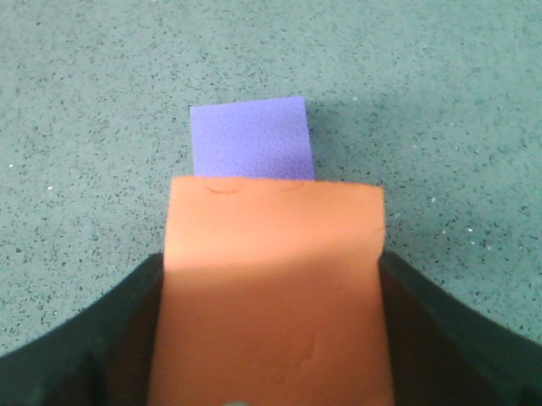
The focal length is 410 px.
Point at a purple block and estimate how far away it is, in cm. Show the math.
Position in the image: (257, 139)
Edges: (193, 145), (308, 137)
Size in pixels = √((308 − 193)² + (145 − 137)²) = 115 px
Actual size ≈ 6.1 cm
Depth = focal length × actual size / size in pixels = 410 × 6.1 / 115 = 21.7 cm
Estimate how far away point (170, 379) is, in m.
0.10
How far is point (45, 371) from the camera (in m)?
0.06
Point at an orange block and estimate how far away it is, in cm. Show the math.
Position in the image: (272, 319)
Edges: (163, 291), (379, 291)
Size in pixels = 379 − 163 = 216 px
Actual size ≈ 5.5 cm
Depth = focal length × actual size / size in pixels = 410 × 5.5 / 216 = 10.4 cm
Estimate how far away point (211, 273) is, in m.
0.11
